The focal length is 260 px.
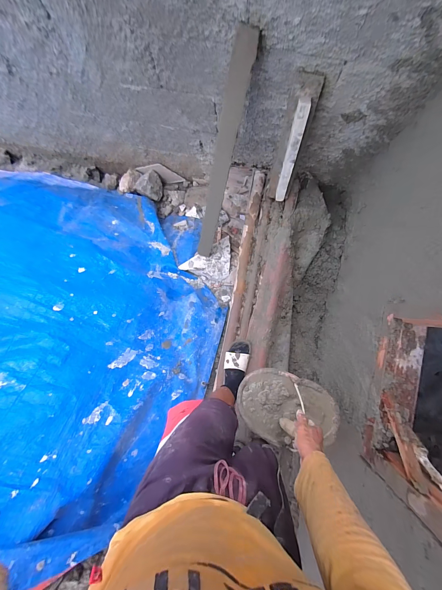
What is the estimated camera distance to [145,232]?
1477 millimetres

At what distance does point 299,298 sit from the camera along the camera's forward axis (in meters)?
1.36

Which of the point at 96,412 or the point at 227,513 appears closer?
the point at 227,513

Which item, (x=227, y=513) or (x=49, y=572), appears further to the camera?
(x=49, y=572)

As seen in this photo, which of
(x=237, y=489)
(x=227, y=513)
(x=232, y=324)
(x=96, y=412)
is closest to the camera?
(x=227, y=513)

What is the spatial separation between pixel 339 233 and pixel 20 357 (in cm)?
144.1

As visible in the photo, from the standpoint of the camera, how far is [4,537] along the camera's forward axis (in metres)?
0.71

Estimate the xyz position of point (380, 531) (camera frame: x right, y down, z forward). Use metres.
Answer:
(0.406, 0.602, 0.664)

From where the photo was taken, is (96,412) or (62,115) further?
(62,115)

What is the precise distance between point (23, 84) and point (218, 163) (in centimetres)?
89.0

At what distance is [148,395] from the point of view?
1.06 metres

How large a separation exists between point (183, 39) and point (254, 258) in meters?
0.78

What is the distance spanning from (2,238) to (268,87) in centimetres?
120.5

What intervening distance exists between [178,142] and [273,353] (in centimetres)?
111.1

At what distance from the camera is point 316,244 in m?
1.26

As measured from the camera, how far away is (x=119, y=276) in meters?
1.27

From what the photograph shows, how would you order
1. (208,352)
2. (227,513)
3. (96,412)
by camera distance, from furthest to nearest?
(208,352), (96,412), (227,513)

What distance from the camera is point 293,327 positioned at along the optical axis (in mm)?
1367

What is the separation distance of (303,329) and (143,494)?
3.572 feet

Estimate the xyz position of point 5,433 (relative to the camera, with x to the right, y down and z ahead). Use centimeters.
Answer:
(-65.1, 41.9, 78.8)

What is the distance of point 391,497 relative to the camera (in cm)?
66.0

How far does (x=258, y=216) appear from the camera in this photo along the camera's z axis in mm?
1209

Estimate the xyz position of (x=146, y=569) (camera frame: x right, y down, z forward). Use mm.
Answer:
(-69, 255, 242)
